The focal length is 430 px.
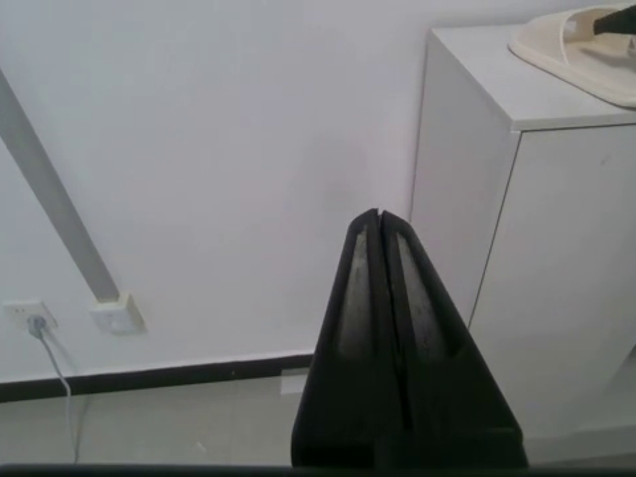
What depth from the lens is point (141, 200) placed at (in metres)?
0.73

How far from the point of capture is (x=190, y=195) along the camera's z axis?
729 mm

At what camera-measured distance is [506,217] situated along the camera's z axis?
40.2cm

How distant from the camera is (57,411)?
104.2 cm

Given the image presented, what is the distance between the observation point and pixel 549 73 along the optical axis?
42.0 centimetres

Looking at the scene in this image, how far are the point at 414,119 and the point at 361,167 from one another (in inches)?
4.41

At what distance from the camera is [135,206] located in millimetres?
735

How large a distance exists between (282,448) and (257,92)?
0.71 meters

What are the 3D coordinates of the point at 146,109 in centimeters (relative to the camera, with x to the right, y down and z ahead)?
(-24.1, -18.2, 63.2)

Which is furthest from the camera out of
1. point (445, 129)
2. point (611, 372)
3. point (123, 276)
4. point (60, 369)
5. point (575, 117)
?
point (60, 369)

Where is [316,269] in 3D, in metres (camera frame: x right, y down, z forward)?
(-0.003, 0.060, 0.855)

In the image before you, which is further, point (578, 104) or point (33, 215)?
point (33, 215)

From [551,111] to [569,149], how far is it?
3.6 cm

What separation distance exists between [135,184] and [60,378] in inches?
21.66

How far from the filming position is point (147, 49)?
58.3cm

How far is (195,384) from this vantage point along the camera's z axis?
1061mm

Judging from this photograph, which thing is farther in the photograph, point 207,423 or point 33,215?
point 207,423

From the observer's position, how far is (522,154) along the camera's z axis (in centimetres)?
35.9

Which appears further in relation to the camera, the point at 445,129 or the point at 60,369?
the point at 60,369

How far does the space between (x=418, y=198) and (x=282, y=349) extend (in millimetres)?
507

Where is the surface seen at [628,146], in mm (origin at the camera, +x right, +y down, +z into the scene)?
(271, -81, 364)

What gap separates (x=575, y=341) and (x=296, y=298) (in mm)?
520

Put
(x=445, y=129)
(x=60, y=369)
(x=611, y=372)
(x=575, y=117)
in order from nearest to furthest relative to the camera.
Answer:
1. (x=575, y=117)
2. (x=445, y=129)
3. (x=611, y=372)
4. (x=60, y=369)
